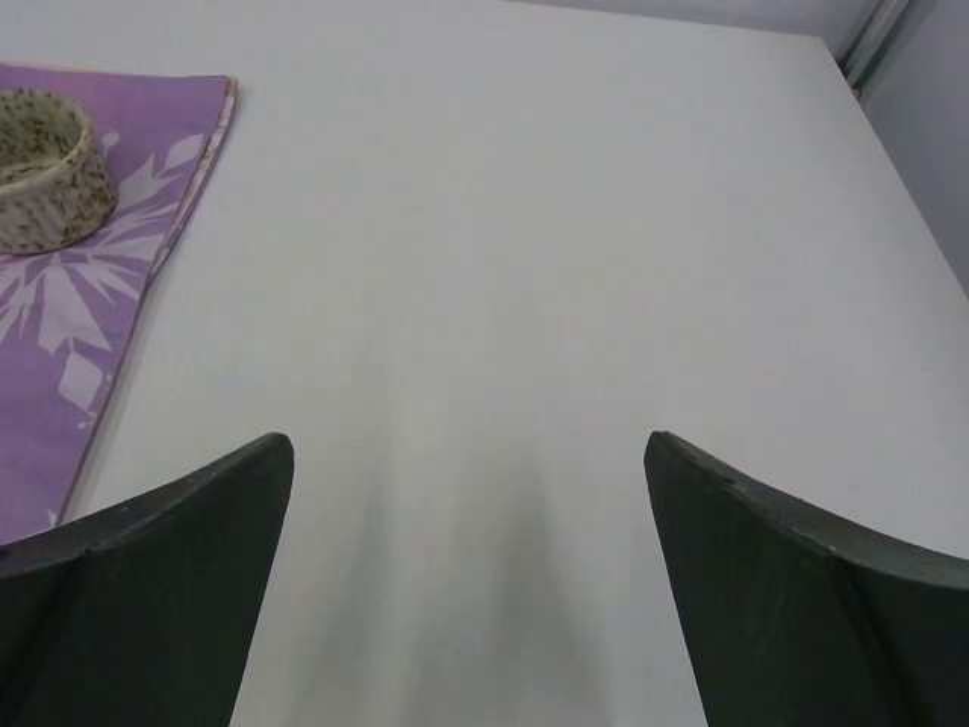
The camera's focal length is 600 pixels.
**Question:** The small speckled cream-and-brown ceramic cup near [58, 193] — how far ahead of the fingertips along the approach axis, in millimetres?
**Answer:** 137 mm

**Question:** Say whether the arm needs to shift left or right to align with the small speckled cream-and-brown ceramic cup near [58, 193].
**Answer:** left

